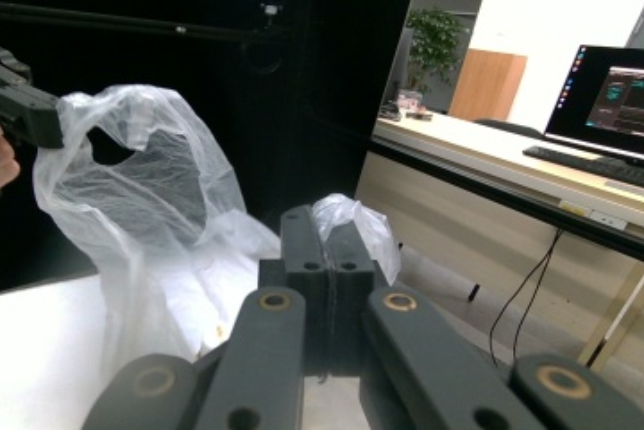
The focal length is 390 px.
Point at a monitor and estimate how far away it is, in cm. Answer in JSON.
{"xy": [603, 117], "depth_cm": 142.2}
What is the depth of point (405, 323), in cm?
6.5
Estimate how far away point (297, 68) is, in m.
1.492
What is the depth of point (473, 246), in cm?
150.4
